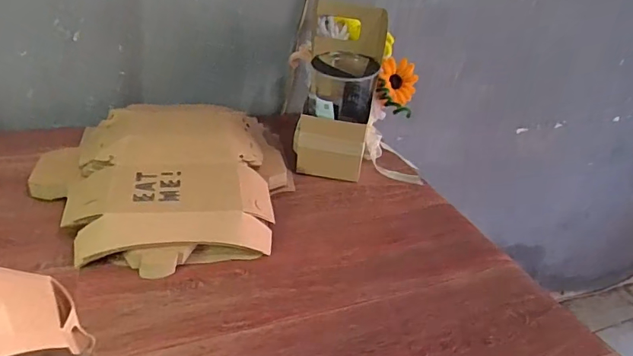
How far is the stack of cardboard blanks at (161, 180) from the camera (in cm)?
58.5
